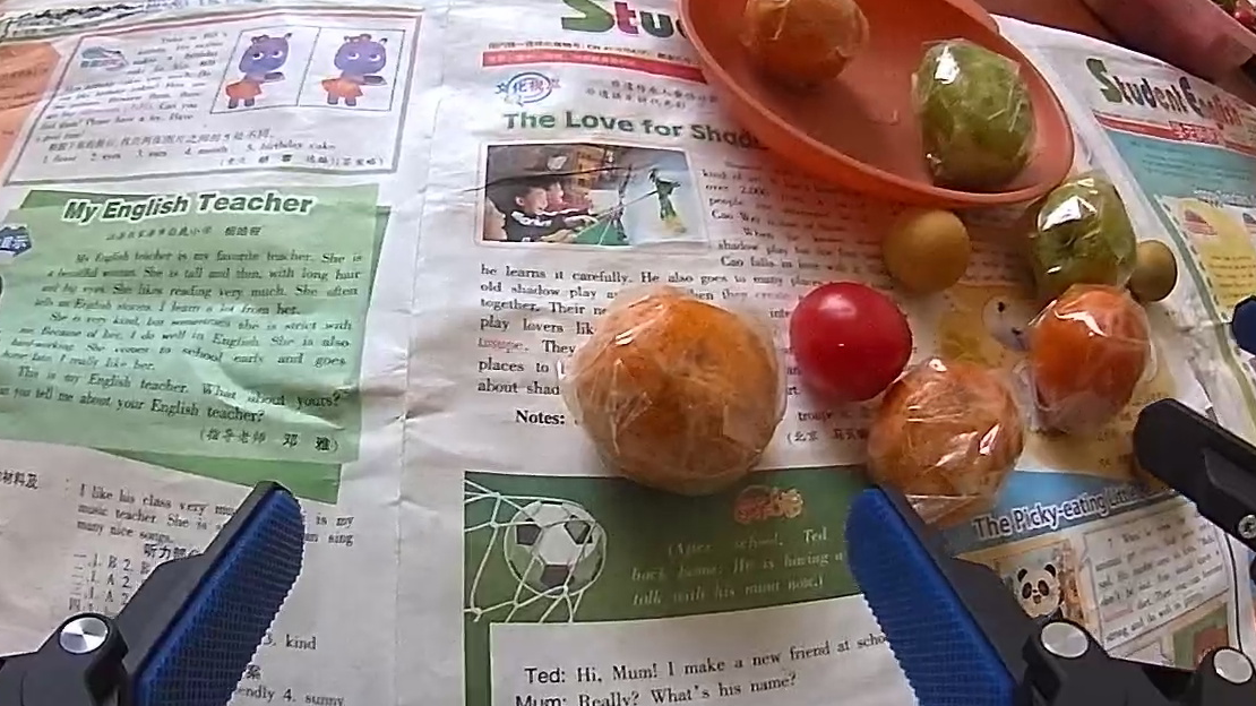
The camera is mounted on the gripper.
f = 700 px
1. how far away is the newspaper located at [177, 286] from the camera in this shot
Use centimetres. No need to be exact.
Somewhere near 16 centimetres.
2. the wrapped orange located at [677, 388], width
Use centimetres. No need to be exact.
roughly 4 centimetres
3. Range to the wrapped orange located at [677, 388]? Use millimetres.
The depth is 128 millimetres.
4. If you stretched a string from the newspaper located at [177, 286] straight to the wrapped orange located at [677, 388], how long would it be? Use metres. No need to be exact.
It comes to 0.13 metres.
